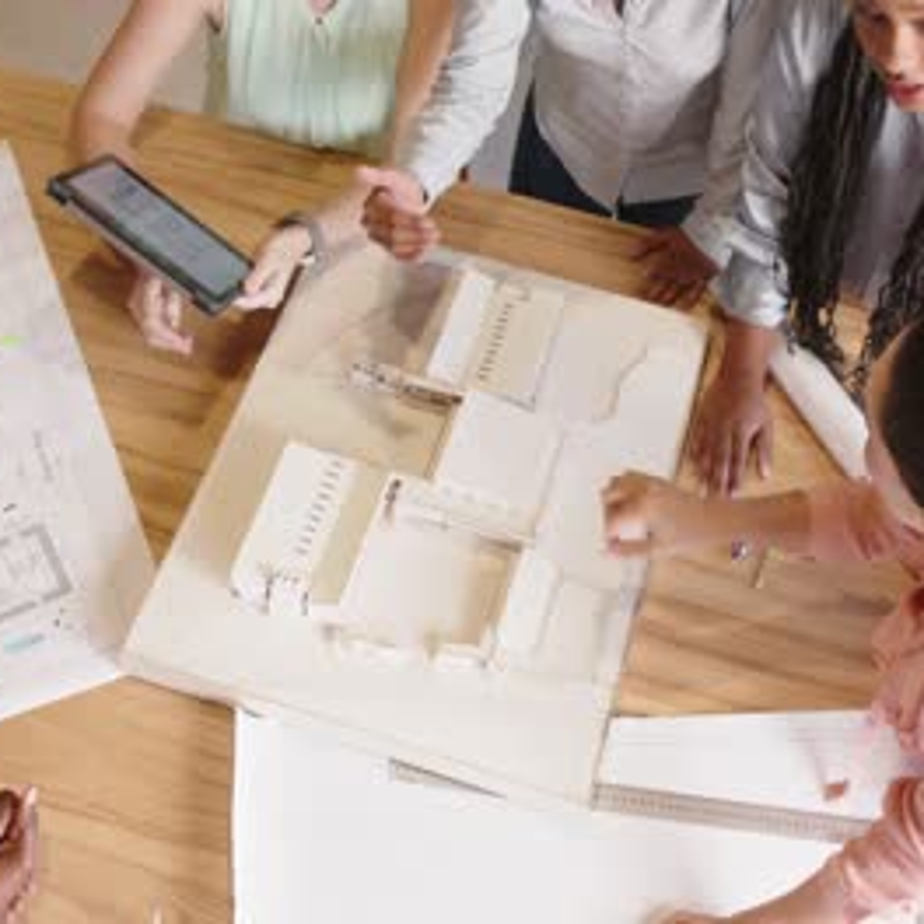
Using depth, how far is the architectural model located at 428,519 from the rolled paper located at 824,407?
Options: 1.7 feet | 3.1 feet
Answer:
1.7 feet
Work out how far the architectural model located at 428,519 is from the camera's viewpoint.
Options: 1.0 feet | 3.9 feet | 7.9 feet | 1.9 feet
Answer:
7.9 feet
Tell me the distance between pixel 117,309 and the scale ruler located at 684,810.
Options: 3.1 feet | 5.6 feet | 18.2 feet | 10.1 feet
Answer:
3.1 feet
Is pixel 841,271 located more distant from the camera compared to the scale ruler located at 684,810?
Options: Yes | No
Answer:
Yes
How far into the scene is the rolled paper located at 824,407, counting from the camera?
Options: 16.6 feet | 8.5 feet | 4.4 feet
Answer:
8.5 feet
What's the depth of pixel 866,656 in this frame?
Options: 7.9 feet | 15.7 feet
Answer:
7.9 feet
